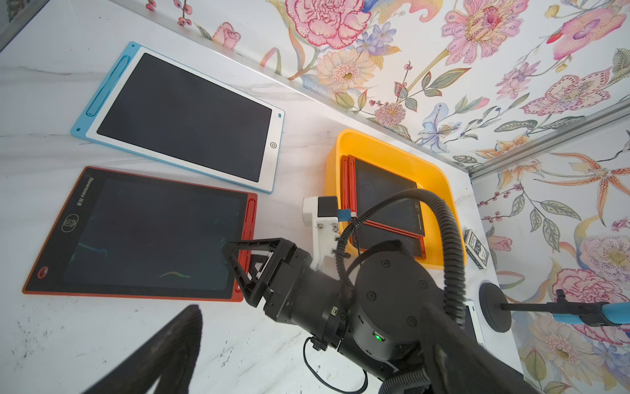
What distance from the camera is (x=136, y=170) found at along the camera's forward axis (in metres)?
0.32

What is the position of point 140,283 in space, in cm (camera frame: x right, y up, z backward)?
(-21.3, -10.6, -27.3)

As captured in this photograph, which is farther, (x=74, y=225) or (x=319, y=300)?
(x=74, y=225)

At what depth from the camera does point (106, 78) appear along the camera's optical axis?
33.5 centimetres

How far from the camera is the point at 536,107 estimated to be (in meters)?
0.59

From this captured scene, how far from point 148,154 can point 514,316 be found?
1.00 metres

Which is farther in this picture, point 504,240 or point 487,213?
point 487,213

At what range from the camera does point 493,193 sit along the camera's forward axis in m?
0.79

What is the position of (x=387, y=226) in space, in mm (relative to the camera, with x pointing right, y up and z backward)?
(165, -71, -487)

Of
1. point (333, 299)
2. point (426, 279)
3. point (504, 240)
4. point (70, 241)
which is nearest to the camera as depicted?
point (426, 279)

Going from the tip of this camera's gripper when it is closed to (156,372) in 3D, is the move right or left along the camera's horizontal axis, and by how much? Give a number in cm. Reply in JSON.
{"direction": "left", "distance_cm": 4.9}

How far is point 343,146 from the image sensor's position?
49.3cm

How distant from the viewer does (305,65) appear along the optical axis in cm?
51.9

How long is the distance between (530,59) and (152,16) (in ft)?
2.61

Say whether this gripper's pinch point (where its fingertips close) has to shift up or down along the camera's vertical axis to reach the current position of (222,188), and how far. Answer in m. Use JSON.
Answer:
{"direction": "up", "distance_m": 0.056}

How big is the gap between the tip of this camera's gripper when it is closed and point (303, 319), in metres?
0.13

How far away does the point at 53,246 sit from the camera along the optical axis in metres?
0.25

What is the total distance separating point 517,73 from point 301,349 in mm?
713

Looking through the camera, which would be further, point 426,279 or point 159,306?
point 159,306

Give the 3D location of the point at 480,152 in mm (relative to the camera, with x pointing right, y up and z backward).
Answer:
(583, 128, -764)

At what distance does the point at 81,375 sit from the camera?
0.754ft

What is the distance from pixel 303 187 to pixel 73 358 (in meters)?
0.36

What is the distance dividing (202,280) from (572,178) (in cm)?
95.9

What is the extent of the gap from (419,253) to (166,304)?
19.69 inches

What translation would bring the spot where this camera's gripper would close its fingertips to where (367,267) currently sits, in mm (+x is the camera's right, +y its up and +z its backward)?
(42, -2, -71)

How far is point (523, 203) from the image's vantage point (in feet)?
2.33

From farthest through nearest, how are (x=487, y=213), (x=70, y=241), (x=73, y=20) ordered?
(x=487, y=213)
(x=73, y=20)
(x=70, y=241)
